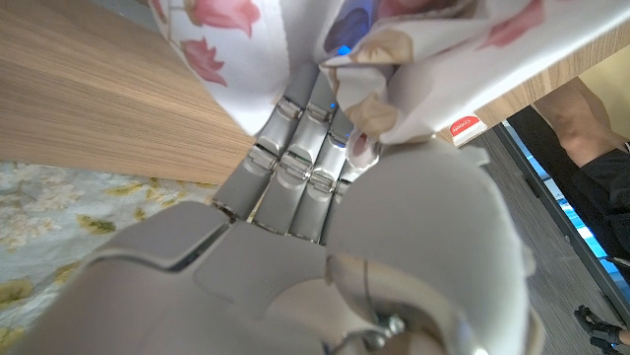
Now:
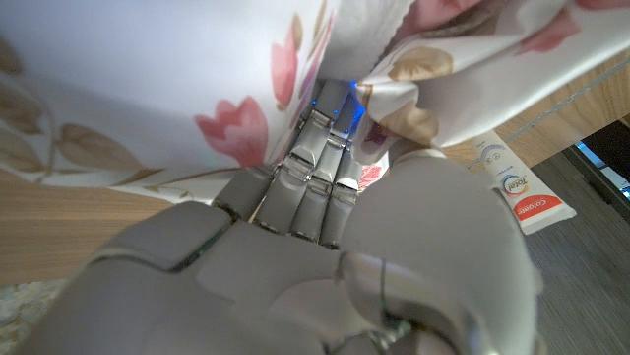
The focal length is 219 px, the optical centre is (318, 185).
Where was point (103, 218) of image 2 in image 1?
[97, 84]
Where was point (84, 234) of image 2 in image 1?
[72, 101]
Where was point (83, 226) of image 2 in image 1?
[74, 89]
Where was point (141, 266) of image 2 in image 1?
on the gripper
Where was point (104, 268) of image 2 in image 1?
on the gripper
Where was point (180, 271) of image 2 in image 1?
on the gripper
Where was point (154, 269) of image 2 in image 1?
on the gripper
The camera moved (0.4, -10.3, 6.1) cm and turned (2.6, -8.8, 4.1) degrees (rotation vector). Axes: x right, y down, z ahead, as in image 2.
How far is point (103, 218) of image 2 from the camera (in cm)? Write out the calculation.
In image 1: (97, 84)
Lens distortion: small, but non-square pixels can throw off triangulation
Depth: about 21.4 cm
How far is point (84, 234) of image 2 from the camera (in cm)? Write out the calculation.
In image 1: (72, 101)
Lens distortion: small, but non-square pixels can throw off triangulation
Depth: about 22.8 cm
